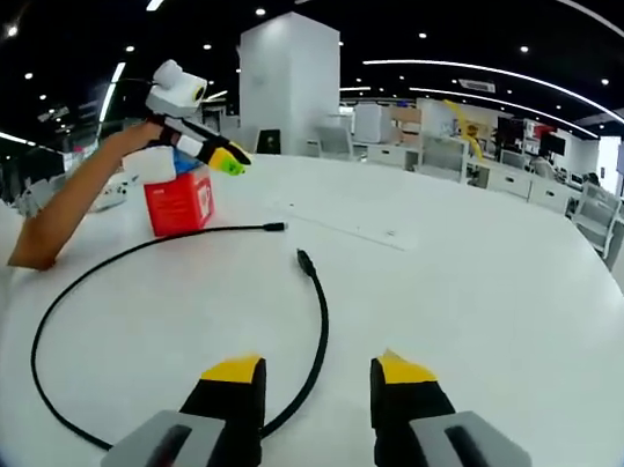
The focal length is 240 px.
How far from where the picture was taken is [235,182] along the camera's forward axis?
2.127ft

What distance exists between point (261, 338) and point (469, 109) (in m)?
5.933

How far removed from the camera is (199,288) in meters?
0.227

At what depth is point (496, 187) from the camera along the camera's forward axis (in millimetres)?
1551

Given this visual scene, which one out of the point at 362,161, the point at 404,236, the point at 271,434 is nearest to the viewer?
the point at 271,434

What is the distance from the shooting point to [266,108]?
2.576 metres

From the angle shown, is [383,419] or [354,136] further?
[354,136]

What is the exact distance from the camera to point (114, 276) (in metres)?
0.233

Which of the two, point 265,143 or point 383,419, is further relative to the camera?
point 265,143

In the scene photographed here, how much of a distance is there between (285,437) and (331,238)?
254 mm

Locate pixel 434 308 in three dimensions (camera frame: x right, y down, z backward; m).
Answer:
(0.114, 0.069, -0.199)

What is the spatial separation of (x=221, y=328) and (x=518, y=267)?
1.205 ft

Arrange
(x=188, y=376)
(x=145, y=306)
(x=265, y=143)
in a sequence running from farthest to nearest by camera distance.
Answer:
1. (x=265, y=143)
2. (x=145, y=306)
3. (x=188, y=376)

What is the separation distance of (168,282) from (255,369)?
200 millimetres

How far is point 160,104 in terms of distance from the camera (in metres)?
0.244

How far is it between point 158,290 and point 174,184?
16.4cm

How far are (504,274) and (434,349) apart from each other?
173 mm

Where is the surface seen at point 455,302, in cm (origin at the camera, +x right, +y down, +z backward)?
(14.0, 6.7, -20.3)

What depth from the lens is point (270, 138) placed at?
2571 mm

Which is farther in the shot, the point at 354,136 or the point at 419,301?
the point at 354,136

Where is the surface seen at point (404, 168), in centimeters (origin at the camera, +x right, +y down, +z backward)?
(81.7, -58.1, -200.5)

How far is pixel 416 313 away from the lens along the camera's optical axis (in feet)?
0.637

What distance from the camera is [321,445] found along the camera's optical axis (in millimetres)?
97
